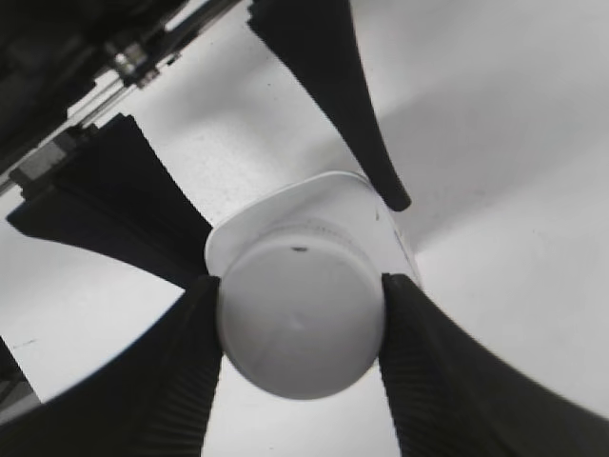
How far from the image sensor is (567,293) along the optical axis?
0.226 metres

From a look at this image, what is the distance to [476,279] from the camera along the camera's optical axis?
23.1 centimetres

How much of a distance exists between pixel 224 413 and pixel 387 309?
190mm

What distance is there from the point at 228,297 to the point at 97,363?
204 millimetres

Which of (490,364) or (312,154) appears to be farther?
(312,154)

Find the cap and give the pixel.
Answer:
(299, 329)

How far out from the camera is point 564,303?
22.7 centimetres

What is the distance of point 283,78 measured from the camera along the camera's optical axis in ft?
0.745

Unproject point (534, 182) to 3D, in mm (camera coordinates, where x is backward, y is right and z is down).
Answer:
(-220, 106, -14)

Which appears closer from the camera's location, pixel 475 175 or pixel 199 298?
pixel 199 298

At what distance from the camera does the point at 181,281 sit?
0.480 ft

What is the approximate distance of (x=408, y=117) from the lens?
8.80 inches

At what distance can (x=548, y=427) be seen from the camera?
60 millimetres

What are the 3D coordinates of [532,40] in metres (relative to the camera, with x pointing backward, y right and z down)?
(-0.210, 0.101, -0.076)

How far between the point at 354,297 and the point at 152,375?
43 millimetres

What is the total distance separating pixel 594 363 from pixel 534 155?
0.107 m

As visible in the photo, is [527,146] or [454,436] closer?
[454,436]

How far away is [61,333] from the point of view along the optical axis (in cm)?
26.6
